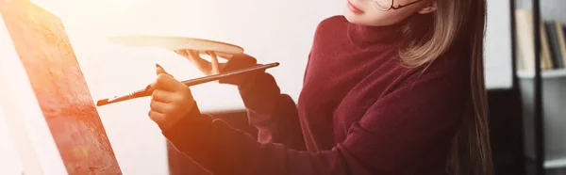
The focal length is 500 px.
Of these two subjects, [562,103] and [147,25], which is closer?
[147,25]

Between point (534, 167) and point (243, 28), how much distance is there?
0.88 m

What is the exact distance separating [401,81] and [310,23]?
251mm

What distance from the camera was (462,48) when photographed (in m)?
1.18

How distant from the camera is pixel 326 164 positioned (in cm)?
115

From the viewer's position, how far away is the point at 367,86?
1150mm

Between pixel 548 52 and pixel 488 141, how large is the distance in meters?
0.36

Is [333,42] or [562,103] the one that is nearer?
[333,42]

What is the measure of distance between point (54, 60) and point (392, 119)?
28.6 inches

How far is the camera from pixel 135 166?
1.16 metres

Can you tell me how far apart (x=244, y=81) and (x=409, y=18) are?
16.0 inches

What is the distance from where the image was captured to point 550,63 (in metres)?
1.42

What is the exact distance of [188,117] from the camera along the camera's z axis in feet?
3.63

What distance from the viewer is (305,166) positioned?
115 centimetres

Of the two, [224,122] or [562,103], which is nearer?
[224,122]

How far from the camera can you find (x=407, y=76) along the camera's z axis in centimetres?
113

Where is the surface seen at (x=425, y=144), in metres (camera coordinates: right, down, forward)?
(0.33, 0.13, 1.15)

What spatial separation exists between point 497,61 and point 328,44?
1.44 feet

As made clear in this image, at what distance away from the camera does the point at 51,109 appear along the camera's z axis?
95 centimetres

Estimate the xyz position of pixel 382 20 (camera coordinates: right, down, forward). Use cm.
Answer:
(23, -15, 115)

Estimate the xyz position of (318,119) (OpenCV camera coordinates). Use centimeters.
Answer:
(8, 7, 119)
